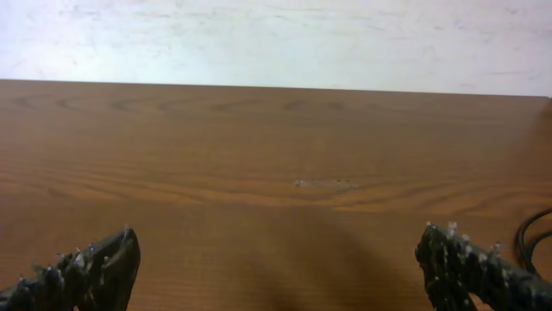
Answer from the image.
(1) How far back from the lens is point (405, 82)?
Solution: 58.8cm
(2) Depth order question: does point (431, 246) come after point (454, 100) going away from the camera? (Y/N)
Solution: N
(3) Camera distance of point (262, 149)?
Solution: 42.5cm
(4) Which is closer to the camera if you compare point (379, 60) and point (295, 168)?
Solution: Point (295, 168)
